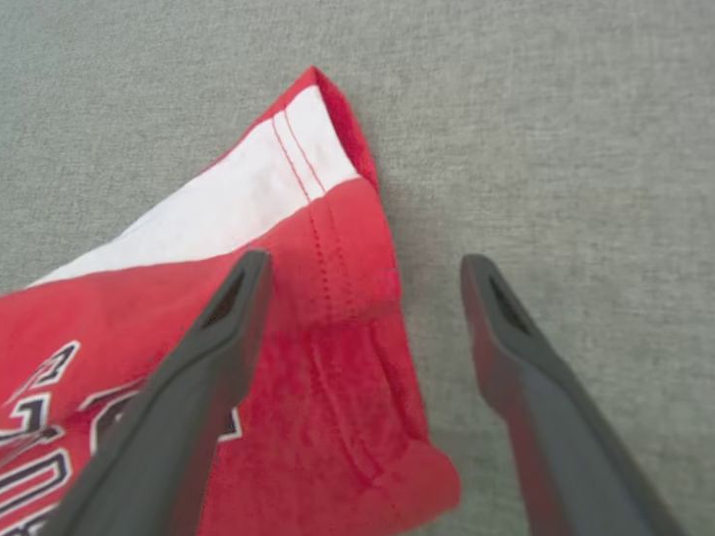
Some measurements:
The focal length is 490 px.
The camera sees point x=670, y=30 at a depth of 13.2 cm.
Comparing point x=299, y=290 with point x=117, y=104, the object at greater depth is point x=117, y=104.
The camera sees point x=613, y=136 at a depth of 13.1 cm.
